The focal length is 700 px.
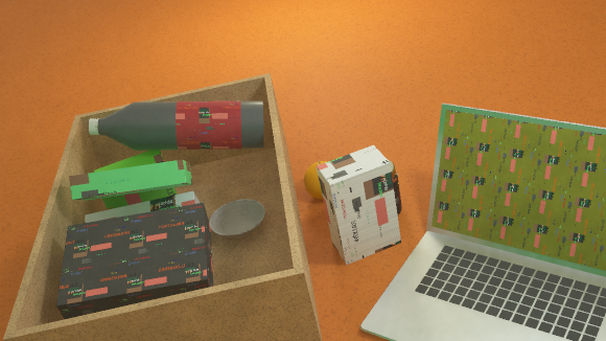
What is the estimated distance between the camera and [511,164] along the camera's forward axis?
42.54 inches

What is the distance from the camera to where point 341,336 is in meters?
1.044

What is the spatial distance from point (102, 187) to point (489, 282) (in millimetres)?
635

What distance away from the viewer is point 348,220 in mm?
1119

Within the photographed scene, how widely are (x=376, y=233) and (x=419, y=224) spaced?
0.102m

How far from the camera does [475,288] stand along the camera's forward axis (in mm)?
1053

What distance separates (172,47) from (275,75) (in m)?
0.427

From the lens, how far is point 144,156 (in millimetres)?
1300

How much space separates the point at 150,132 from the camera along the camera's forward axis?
1.247 metres

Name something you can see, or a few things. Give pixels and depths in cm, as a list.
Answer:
- box (359,203): 111.1 cm
- bottle (185,126): 125.0 cm
- bowl (237,218): 131.6 cm
- laptop (534,254): 108.0 cm

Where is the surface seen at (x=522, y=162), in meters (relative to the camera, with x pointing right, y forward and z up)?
(0.337, 1.070, 0.012)

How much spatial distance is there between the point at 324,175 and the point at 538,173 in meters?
0.326

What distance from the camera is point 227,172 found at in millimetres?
1458

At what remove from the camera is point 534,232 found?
1.075 metres

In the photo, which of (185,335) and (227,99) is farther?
(227,99)

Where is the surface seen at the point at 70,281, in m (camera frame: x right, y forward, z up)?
(-0.339, 1.034, -0.162)
